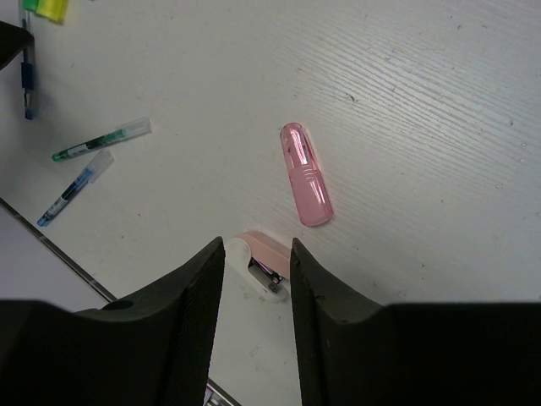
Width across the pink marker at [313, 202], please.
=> 2.5 cm
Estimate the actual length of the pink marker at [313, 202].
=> 8.4 cm
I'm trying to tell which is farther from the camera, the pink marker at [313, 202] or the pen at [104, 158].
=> the pen
